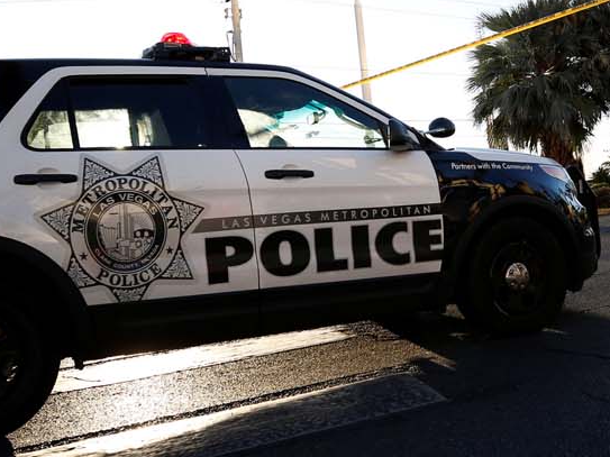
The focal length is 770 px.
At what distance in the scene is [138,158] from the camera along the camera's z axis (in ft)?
12.9

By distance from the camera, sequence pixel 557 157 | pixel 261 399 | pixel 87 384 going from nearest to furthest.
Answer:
pixel 261 399
pixel 87 384
pixel 557 157

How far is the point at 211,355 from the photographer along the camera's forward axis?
5286 mm

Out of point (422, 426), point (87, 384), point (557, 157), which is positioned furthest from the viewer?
point (557, 157)

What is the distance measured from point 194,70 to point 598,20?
2329 cm

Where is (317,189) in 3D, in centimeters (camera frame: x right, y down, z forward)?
(7, -23, 433)

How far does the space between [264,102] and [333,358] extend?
1630mm

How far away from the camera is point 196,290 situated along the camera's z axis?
3.97 meters

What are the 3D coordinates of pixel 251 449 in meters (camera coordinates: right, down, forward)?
(-0.22, 0.90, 3.27)

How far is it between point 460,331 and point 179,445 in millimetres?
2451

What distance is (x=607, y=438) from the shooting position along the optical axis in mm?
3051

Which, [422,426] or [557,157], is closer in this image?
[422,426]

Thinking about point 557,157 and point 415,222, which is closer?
point 415,222

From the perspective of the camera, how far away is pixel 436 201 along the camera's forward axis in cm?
469

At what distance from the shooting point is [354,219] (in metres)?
4.42

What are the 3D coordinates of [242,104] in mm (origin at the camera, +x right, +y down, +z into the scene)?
(-361, -713, 4345)

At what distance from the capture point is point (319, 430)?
3.43m

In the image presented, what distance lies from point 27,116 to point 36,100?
4.0 inches

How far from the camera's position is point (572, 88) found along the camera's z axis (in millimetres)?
23983

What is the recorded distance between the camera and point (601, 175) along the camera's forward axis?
105 feet

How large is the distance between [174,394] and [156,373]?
631mm

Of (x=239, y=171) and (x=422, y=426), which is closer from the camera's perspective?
(x=422, y=426)

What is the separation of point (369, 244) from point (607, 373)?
56.3 inches
